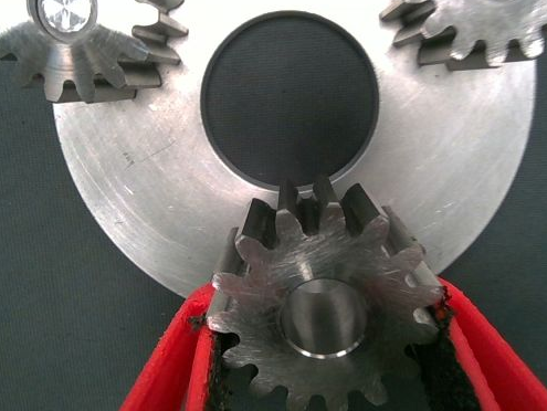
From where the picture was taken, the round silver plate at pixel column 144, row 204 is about 13.0 cm away.
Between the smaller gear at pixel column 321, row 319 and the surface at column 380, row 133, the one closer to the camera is the smaller gear at pixel column 321, row 319.
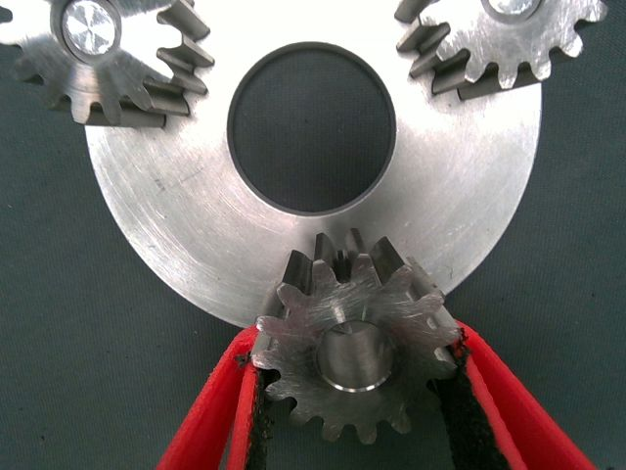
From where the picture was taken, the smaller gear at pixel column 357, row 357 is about 8.0 cm away.
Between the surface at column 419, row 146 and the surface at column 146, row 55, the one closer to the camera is the surface at column 146, row 55.
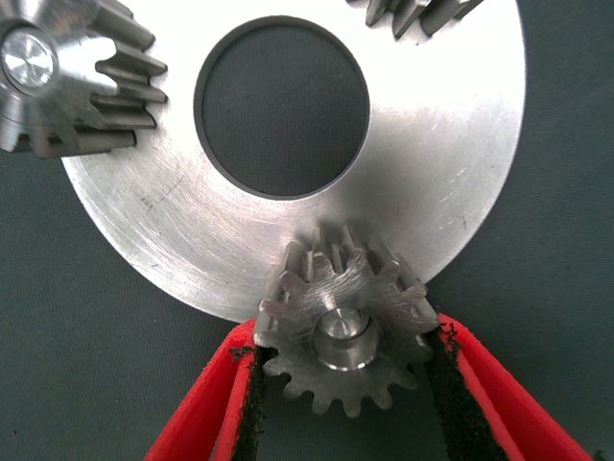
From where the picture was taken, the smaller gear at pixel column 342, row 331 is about 8.6 cm away.
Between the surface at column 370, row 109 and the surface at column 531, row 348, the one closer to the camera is the surface at column 370, row 109.
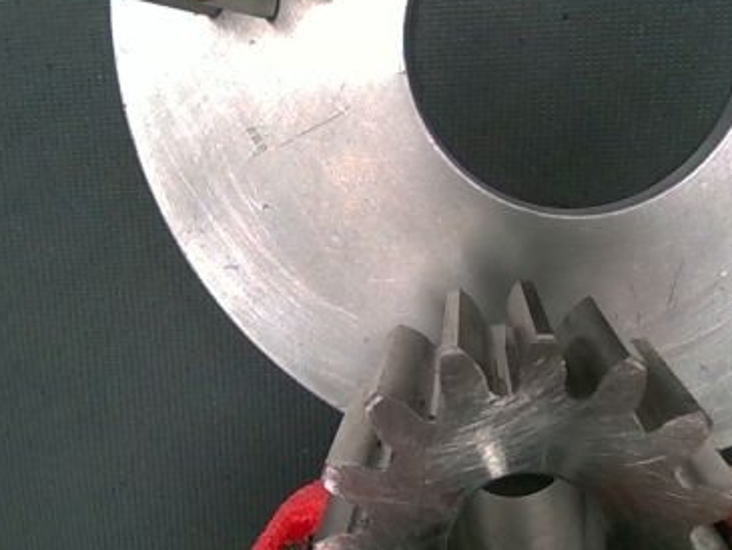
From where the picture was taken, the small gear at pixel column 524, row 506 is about 8.4 cm away.
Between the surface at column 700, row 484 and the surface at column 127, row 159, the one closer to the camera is the surface at column 700, row 484.
